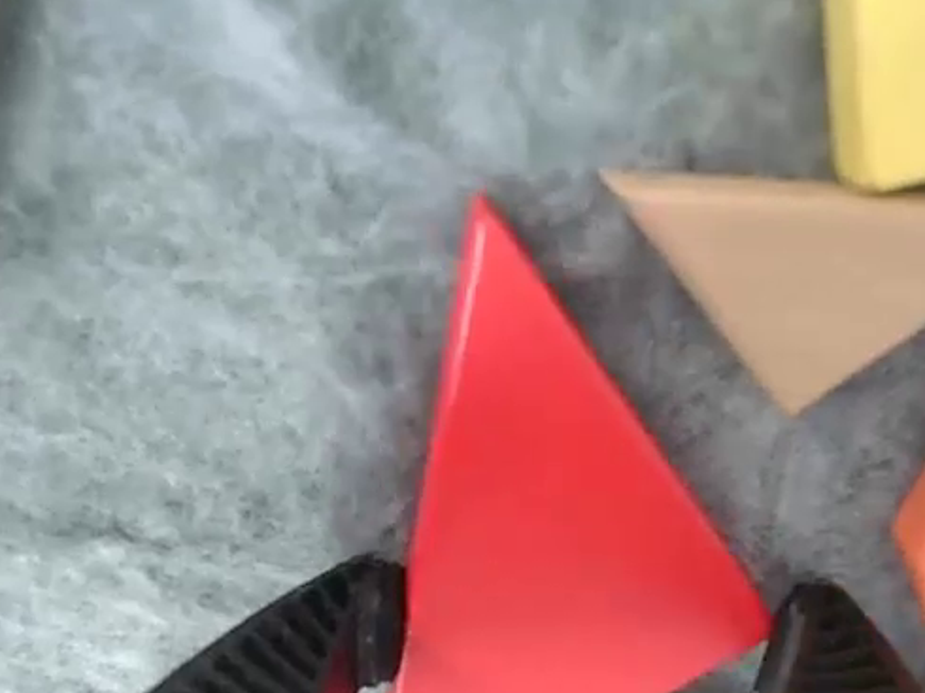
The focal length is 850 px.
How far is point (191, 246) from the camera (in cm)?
9.7
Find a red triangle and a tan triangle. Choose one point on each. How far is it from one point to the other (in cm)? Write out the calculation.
Red triangle: pixel (580, 590), depth ≈ 11.0 cm
Tan triangle: pixel (814, 274), depth ≈ 8.9 cm
Gap in the image plane ≈ 4.2 cm
Depth gap = 11.0 - 8.9 = 2.1 cm
Straight-line distance = sqrt(gap in the image plane^2 + depth gap^2) = sqrt(4.2^2 + 2.1^2) = 4.7 cm
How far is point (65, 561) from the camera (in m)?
0.116
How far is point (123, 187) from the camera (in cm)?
9.4
